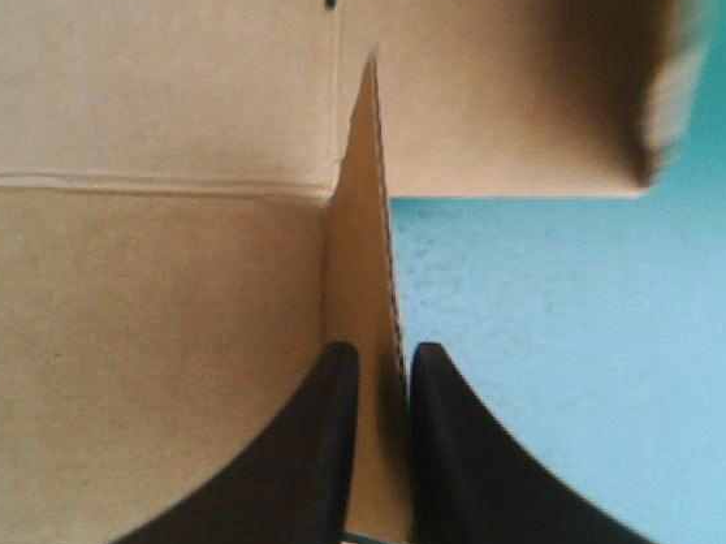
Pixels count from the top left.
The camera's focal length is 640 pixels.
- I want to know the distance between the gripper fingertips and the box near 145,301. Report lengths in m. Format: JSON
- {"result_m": 0.127}
